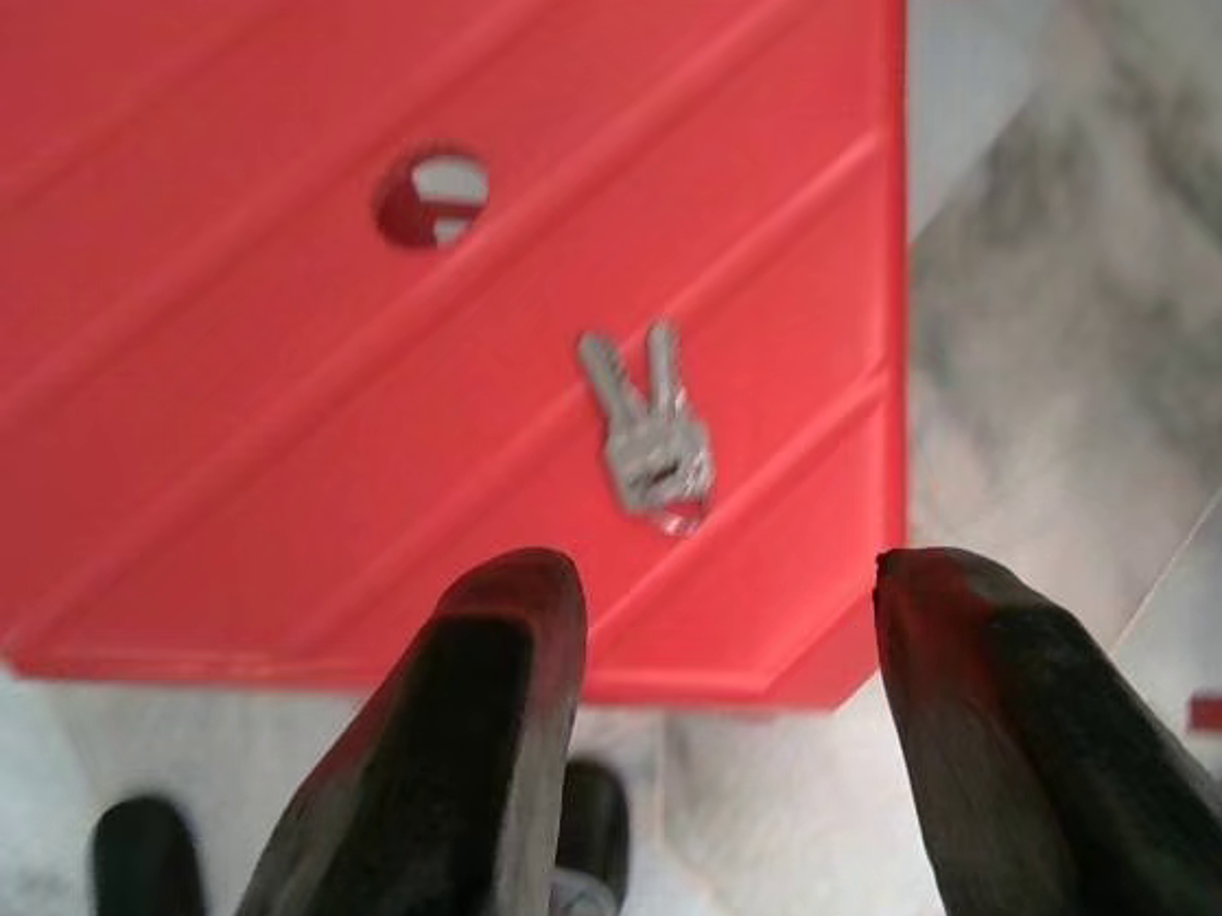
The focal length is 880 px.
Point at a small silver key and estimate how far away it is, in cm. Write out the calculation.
Pixel: (659, 451)
Opposite edges: (606, 440), (694, 417)
Apparent span = √((694 − 606)² + (440 − 417)²) = 91 px
Physical span ≈ 2.4 cm
Distance = focal length × physical span ÷ apparent span = 880 × 2.4 ÷ 91 = 23.2 cm
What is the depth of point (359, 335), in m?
0.23
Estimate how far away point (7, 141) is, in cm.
23.4
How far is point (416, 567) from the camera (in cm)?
22.4
